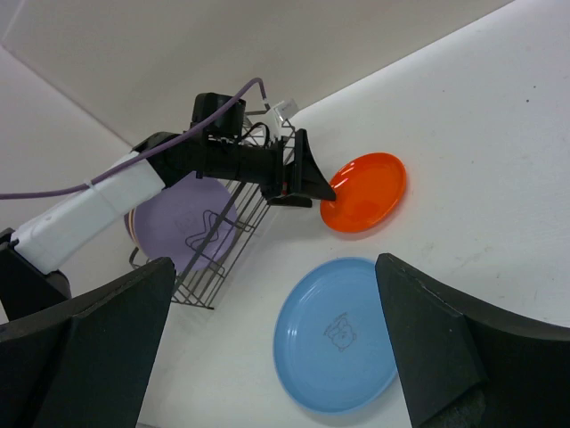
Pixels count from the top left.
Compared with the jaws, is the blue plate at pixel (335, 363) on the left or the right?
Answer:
Right
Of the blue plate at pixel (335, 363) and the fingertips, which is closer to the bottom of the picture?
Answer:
The blue plate at pixel (335, 363)
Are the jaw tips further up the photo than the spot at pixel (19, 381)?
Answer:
Yes
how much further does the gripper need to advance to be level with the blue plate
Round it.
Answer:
Around 2 inches
